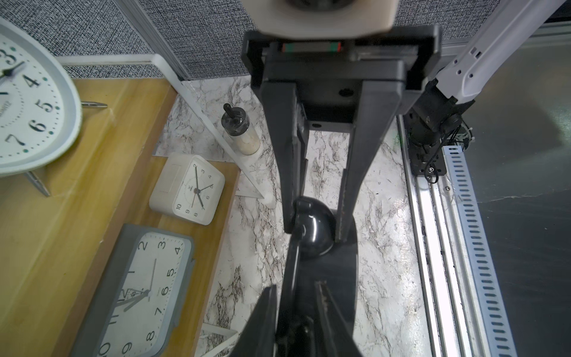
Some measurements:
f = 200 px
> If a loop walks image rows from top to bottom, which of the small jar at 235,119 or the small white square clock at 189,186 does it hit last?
The small white square clock.
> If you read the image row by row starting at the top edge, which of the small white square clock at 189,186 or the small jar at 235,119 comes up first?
The small jar.
